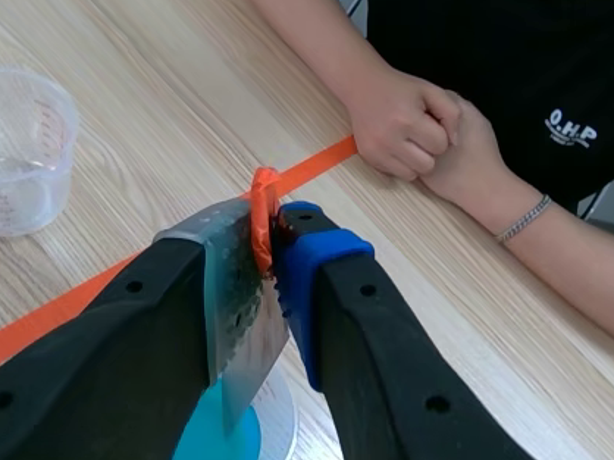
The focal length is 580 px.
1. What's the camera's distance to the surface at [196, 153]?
50.5 centimeters
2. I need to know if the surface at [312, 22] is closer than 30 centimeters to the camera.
No
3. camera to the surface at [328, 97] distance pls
59.7 centimeters
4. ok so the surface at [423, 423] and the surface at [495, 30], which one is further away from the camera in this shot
The surface at [495, 30]
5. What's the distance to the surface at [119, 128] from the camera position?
49.1 centimeters
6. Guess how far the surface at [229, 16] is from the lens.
61.1 centimeters
